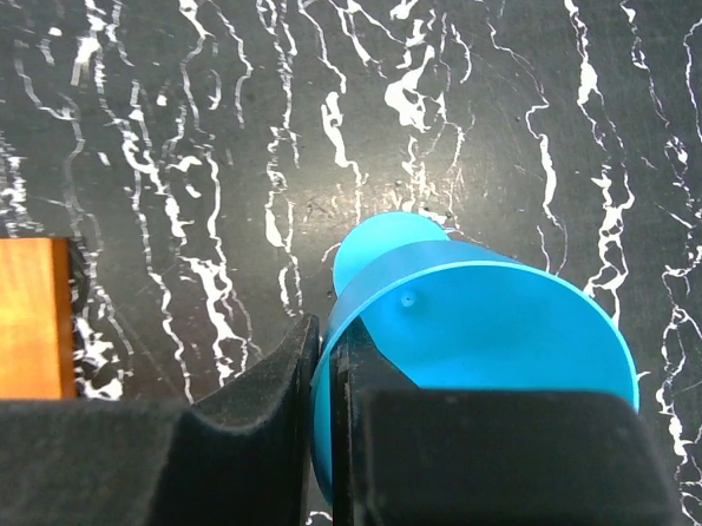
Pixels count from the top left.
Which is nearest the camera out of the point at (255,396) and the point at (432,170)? The point at (255,396).
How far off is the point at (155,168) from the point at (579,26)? 31.3 centimeters.
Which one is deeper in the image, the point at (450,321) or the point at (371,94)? The point at (371,94).
